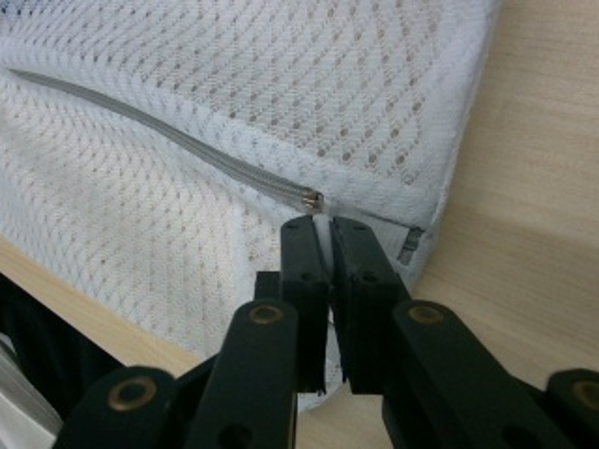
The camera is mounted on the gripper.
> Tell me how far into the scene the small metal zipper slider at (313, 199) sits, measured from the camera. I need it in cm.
approx. 12.0 cm
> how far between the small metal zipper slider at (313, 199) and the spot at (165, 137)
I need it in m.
approx. 0.076 m
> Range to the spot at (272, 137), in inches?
approx. 5.2 in
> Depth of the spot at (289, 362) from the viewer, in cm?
approx. 5.9 cm
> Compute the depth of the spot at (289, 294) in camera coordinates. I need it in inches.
approx. 3.0 in
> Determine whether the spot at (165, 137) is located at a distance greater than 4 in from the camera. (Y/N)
Y
